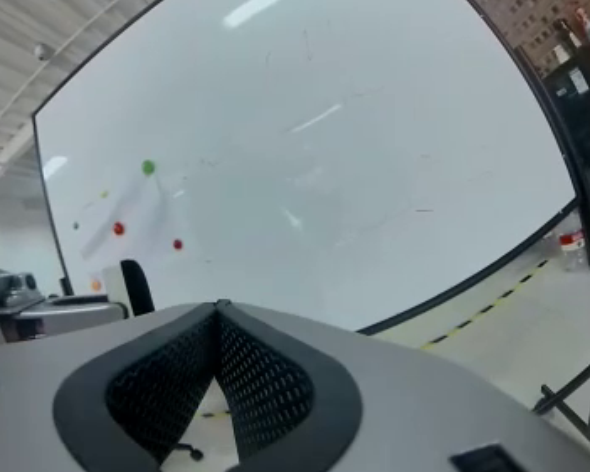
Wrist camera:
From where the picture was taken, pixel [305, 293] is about 52.2 centimetres away.
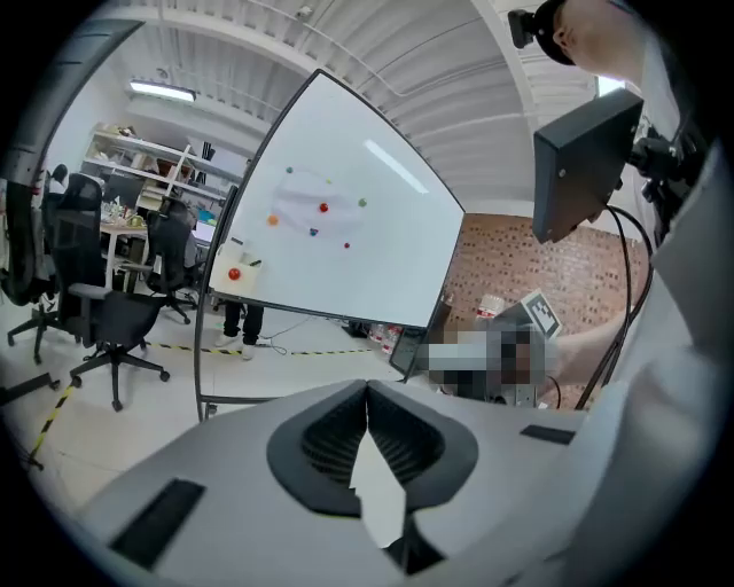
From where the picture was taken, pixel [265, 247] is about 54.2 centimetres away.
